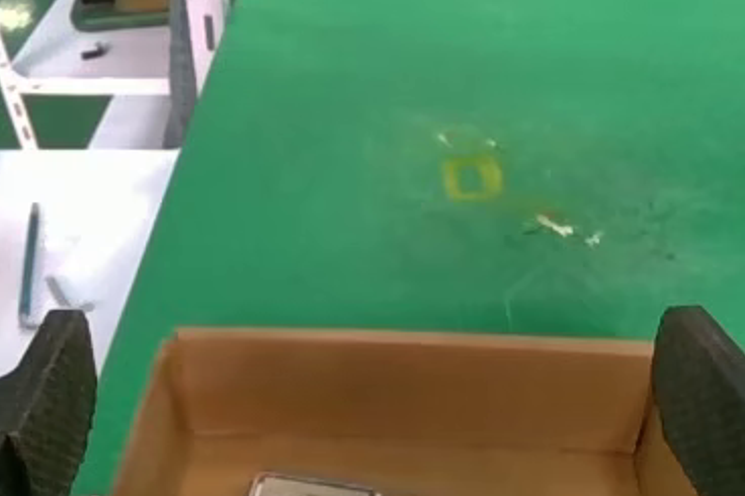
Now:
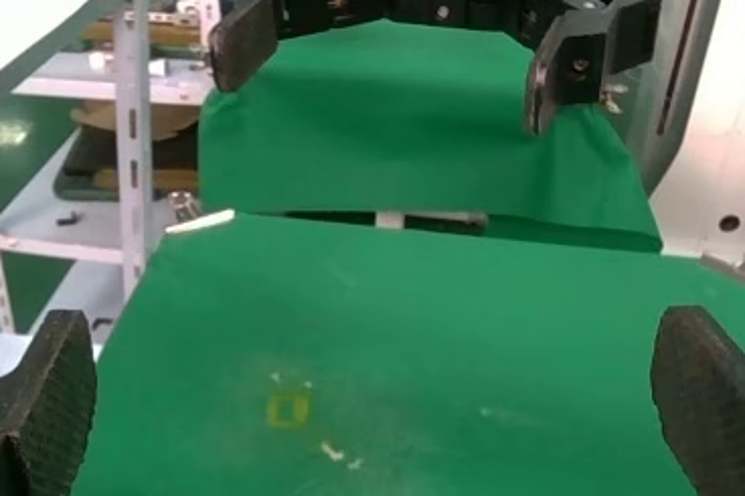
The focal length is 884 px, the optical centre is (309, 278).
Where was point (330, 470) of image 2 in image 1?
[562, 249]
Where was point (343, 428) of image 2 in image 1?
[560, 193]
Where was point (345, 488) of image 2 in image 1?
[591, 270]
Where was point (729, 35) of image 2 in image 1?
out of view
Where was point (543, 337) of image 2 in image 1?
out of view
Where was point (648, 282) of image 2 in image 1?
out of view
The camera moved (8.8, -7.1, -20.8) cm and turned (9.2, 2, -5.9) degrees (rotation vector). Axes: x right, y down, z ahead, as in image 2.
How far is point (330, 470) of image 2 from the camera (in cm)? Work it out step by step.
Match in image 1: (562, 249)
Lens distortion: small
Corrected for the turn = (562, 249) rotated by (-9.2, -2, 5.9) degrees = (526, 416)
Disparity in x = 526 - 330 = 196 px
Pixels from centre = 526 - 309 = 217 px
Depth = (focal length * move right - pixels from centre * move ahead) / disparity = (884 * 8.8 - 217 * (-20.8)) / 196 = (7779.2 - (-4513.6)) / 196 = 12292.8 / 196 = 62.7 cm
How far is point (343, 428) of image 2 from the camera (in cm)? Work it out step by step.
Match in image 1: (560, 193)
Lens distortion: small
Corrected for the turn = (560, 193) rotated by (-9.2, -2, 5.9) degrees = (527, 360)
Disparity in x = 527 - 343 = 184 px
Pixels from centre = 527 - 309 = 218 px
Depth = (focal length * move right - pixels from centre * move ahead) / disparity = (884 * 8.8 - 218 * (-20.8)) / 184 = (7779.2 - (-4534.4)) / 184 = 12313.6 / 184 = 66.9 cm
